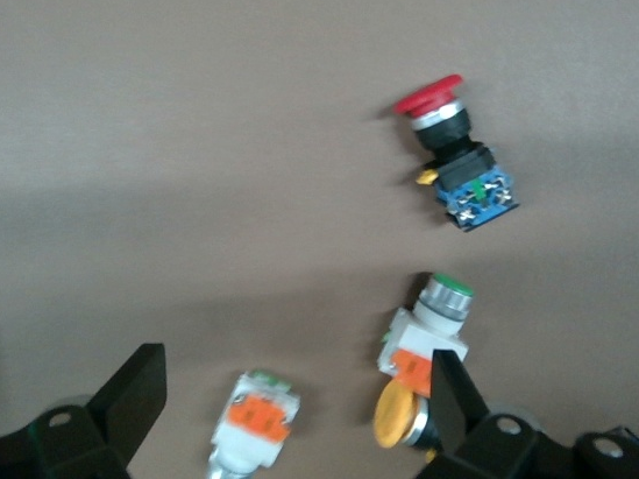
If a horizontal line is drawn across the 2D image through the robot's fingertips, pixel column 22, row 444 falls below it.
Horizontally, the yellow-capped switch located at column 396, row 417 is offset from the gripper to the right.
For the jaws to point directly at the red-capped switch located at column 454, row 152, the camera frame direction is up.
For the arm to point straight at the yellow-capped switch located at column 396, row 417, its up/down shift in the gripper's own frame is 6.2 centimeters down.
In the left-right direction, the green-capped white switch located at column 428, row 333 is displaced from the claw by 6.6 centimeters to the right.
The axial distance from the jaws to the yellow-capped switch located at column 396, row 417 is 7.8 centimeters.
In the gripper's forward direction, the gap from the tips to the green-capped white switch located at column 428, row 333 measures 8.0 centimeters.
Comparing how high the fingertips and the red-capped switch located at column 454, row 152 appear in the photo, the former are lower.
